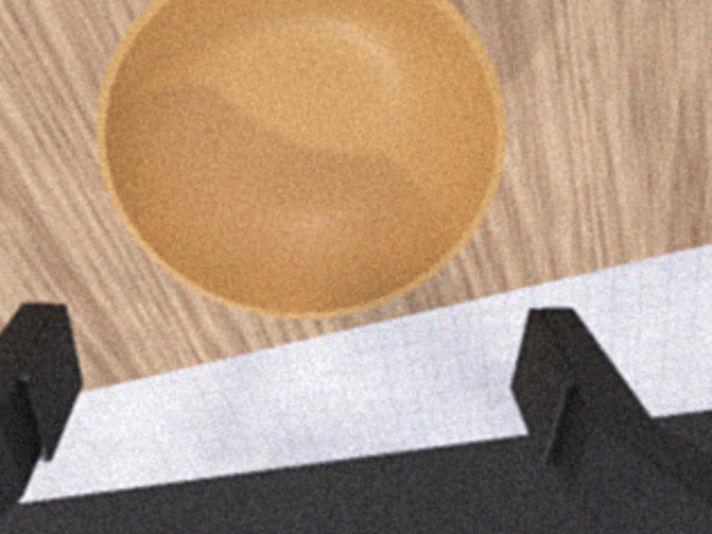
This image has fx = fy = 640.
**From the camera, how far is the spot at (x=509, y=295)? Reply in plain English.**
I'd estimate 292 millimetres.

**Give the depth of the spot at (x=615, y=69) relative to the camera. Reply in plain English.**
234 millimetres.

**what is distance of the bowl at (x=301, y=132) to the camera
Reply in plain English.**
Estimated at 235 millimetres.

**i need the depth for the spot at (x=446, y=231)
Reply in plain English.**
It's roughly 230 millimetres from the lens.

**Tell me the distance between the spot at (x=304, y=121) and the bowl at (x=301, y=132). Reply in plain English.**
About 5 millimetres, straight-line.

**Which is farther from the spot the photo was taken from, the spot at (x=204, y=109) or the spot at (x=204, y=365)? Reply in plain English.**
The spot at (x=204, y=365) is farther.

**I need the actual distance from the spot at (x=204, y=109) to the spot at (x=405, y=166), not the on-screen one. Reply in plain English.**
Close to 78 millimetres.

